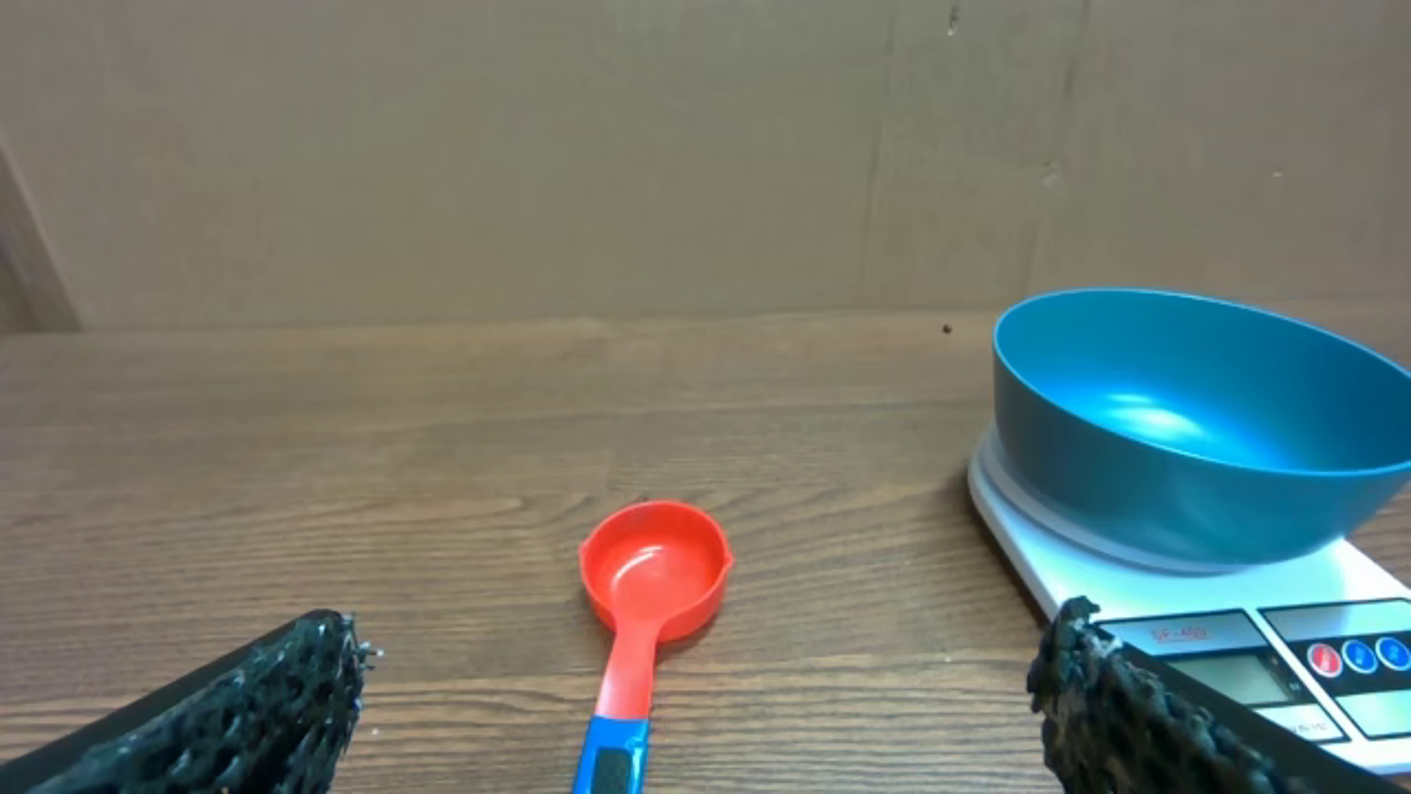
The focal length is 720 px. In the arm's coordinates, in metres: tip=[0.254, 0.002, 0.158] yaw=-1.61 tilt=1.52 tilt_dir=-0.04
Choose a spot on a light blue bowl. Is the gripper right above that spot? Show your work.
Light blue bowl: at (1202, 422)
Where the gripper would land: below the picture
Error right in the picture ≈ 0.261 m
Error up in the picture ≈ 0.251 m
Picture right, in the arm's axes = (cos(yaw), sin(yaw)) = (cos(-1.61), sin(-1.61)) = (-0.039, -0.999)
Picture up, in the arm's axes = (-sin(yaw), cos(yaw)) = (0.999, -0.039)
Move = error right · picture right + error up · picture up = 0.261 · (-0.039, -0.999) + 0.251 · (0.999, -0.039) = (0.241, -0.271) m
Goal = tip + move = (0.254, 0.002) + (0.241, -0.271) = (0.495, -0.269) m
Distance to move = √(0.241² + (-0.271)²) = 0.363 m
Lined up (within 0.02 m)? 0.363 ≥ 0.02, so no
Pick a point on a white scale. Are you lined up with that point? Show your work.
White scale: at (1286, 631)
Where the gripper would land: below the picture
Error right in the picture ≈ 0.234 m
Error up in the picture ≈ 0.135 m
Picture right, in the arm's axes = (cos(yaw), sin(yaw)) = (cos(-1.61), sin(-1.61)) = (-0.039, -0.999)
Picture up, in the arm's axes = (-sin(yaw), cos(yaw)) = (0.999, -0.039)
Move = error right · picture right + error up · picture up = 0.234 · (-0.039, -0.999) + 0.135 · (0.999, -0.039) = (0.126, -0.239) m
Goal = tip + move = (0.254, 0.002) + (0.126, -0.239) = (0.380, -0.237) m
Distance to move = √(0.126² + (-0.239)²) = 0.270 m
Lined up (within 0.02 m)? 0.270 ≥ 0.02, so no
